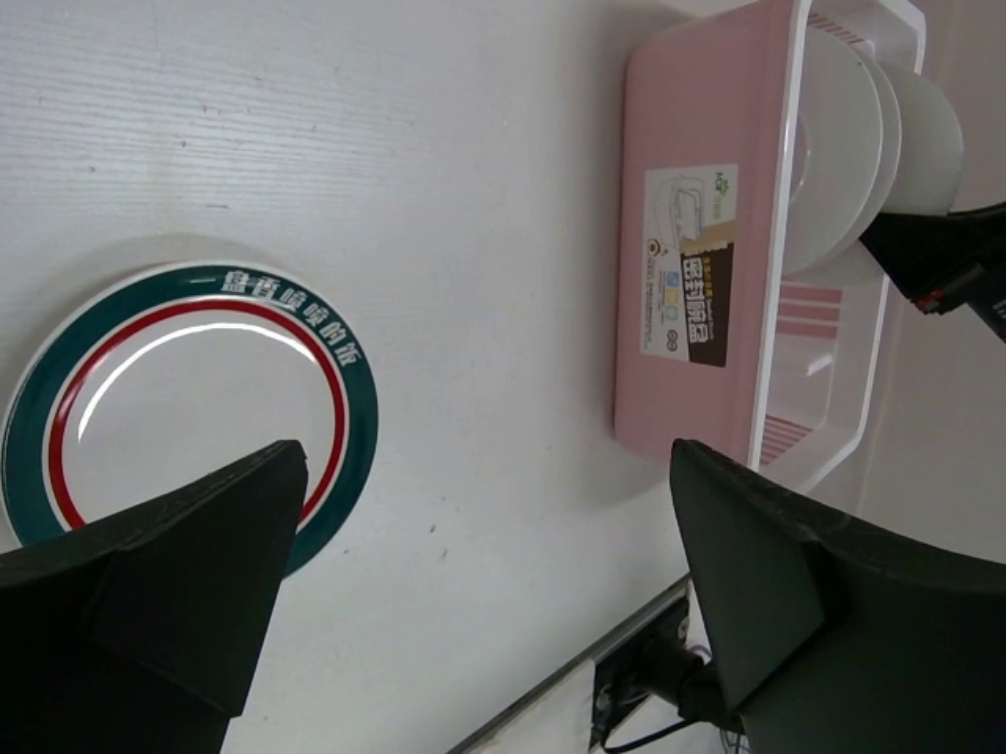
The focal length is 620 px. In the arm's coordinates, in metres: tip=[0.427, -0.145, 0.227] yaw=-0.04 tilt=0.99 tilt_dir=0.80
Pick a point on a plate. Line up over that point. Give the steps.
Plate: at (194, 365)
Spot straight below the gripper: (183, 356)
Error right in the image ≈ 0.005 m
Error up in the image ≈ -0.005 m
Image right, in the arm's axes = (cos(yaw), sin(yaw)) = (cos(-0.04), sin(-0.04)) = (0.999, -0.040)
Image up, in the arm's axes = (-sin(yaw), cos(yaw)) = (0.040, 0.999)
Move = error right · image right + error up · image up = 0.005 · (0.999, -0.040) + (-0.005) · (0.040, 0.999) = (0.005, -0.005) m
New position = tip + move = (0.427, -0.145) + (0.005, -0.005) = (0.432, -0.150) m
Distance to move = √(0.005² + (-0.005)²) = 0.007 m
Already lined up (within 0.02 m)? 0.007 < 0.02, so yes
